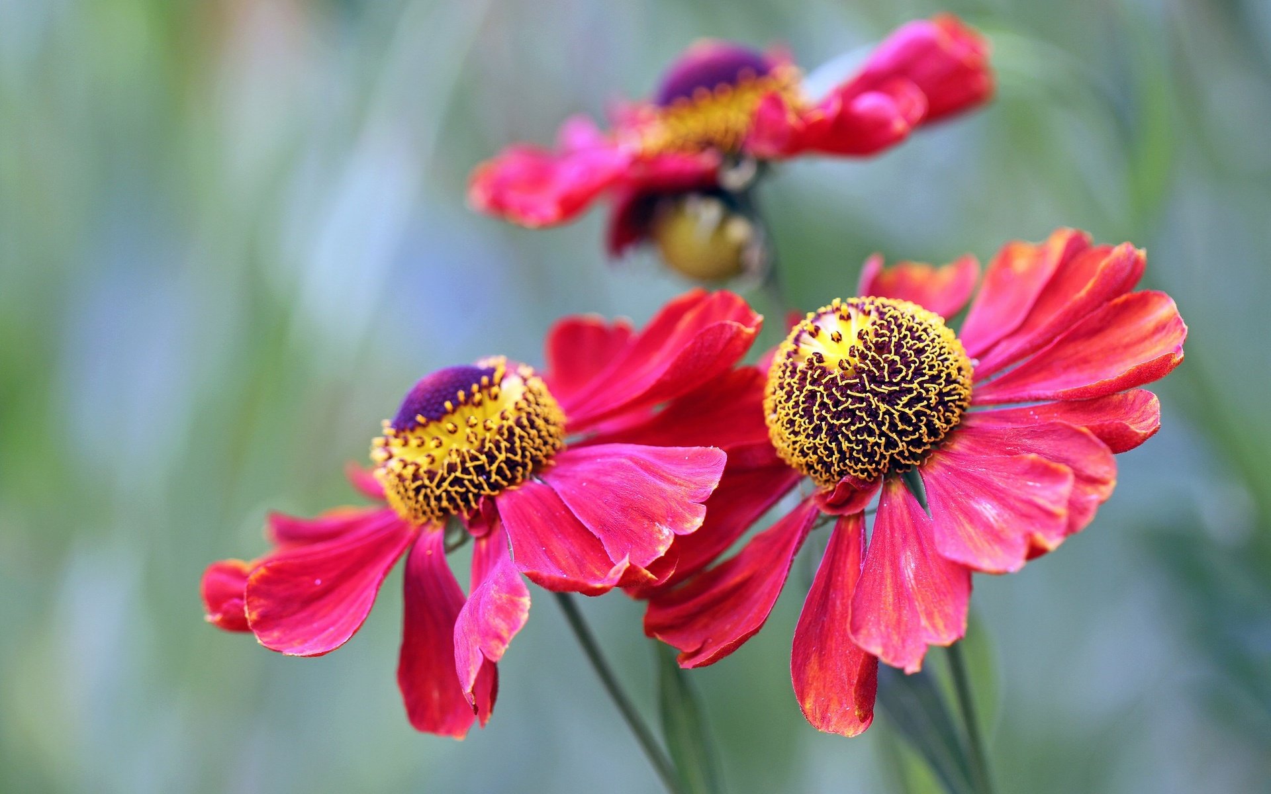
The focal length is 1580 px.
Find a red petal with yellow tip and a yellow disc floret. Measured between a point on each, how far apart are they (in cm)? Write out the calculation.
Red petal with yellow tip: pixel (1098, 354), depth ≈ 12.9 cm
Yellow disc floret: pixel (866, 389), depth ≈ 13.2 cm
Gap across the image ≈ 1.9 cm
Depth gap = 13.2 − 12.9 = 0.3 cm
Distance = √(gap across the image² + depth gap²) = √(1.9² + 0.3²) = 1.9 cm
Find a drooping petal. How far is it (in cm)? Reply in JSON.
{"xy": [831, 643], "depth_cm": 12.2}
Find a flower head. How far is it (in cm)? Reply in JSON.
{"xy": [500, 501], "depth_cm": 14.1}
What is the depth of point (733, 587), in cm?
13.0
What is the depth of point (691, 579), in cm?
13.4
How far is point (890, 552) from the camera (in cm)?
12.3
